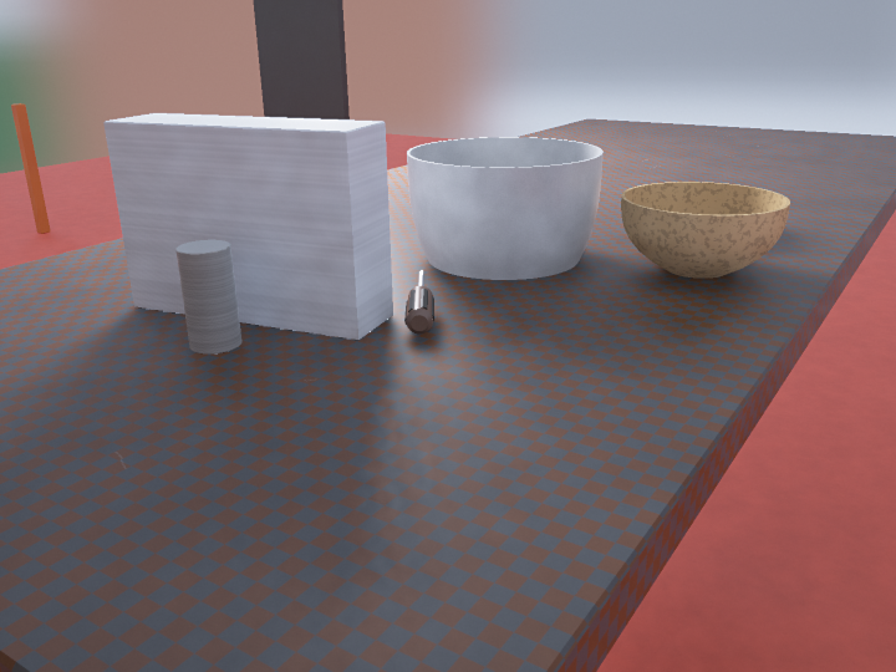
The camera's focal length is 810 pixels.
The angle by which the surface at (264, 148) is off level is 90 deg.
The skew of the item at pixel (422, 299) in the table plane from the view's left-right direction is 89 deg.
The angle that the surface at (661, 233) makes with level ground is 79 deg.
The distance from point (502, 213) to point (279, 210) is 163 mm.
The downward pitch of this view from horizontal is 22 deg.
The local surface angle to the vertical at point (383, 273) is 0 deg.
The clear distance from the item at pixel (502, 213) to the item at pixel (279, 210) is 82 mm.
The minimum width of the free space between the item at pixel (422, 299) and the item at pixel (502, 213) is 26 mm.
